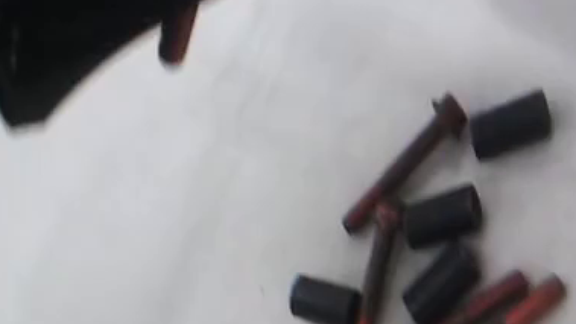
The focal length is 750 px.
Measuring sideways from the loose bolts at (x=398, y=169), which edge of the frame, left or right, could a ruler reach only in the longest distance?
left
If the hand sits mid-frame, which side of it, left or right, has more room to spare because of the loose bolts at (x=398, y=169)?
left
